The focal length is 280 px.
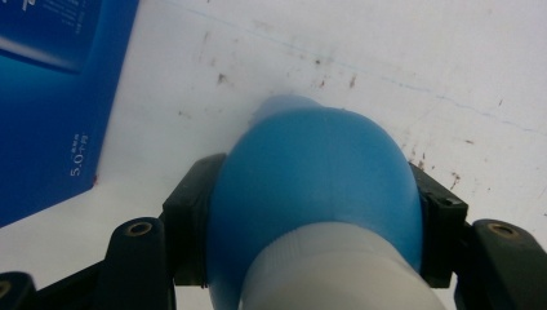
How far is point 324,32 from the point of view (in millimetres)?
217

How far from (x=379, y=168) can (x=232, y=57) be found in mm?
172

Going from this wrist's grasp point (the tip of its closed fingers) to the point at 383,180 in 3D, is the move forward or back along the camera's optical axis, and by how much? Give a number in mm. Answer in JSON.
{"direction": "back", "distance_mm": 36}

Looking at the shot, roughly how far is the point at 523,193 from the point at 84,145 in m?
0.361

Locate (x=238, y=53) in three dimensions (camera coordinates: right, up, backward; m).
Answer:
(-0.028, 0.079, -0.217)

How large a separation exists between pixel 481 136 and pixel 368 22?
136 millimetres

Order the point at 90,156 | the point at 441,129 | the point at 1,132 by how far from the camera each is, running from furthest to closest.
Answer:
the point at 441,129 → the point at 90,156 → the point at 1,132

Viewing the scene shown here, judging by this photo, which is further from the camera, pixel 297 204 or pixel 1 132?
pixel 1 132

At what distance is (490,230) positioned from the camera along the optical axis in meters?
0.067

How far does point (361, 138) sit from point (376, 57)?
16.6 centimetres

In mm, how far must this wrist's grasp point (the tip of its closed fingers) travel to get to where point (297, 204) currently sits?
44

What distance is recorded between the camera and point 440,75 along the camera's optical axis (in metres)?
0.226

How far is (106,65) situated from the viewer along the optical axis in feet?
0.632

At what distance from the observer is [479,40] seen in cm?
22.1

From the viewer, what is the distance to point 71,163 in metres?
0.191

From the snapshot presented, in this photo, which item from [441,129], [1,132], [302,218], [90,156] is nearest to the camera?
[302,218]

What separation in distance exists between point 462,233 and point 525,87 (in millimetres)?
232

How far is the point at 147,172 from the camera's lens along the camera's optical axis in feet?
0.756

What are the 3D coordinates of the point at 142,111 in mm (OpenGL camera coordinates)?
(-104, 35, -222)

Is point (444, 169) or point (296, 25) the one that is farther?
point (444, 169)

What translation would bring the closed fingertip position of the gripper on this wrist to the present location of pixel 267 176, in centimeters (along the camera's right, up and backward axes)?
(-1.1, 0.2, 3.8)

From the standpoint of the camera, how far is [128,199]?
234 millimetres

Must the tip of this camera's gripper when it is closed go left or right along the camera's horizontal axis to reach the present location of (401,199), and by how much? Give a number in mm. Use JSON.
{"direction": "right", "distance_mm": 26}

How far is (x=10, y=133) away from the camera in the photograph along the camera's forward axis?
0.448ft

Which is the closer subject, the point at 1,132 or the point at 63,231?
the point at 1,132

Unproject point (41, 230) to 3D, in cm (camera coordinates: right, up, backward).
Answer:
(-19.6, -6.3, -23.4)
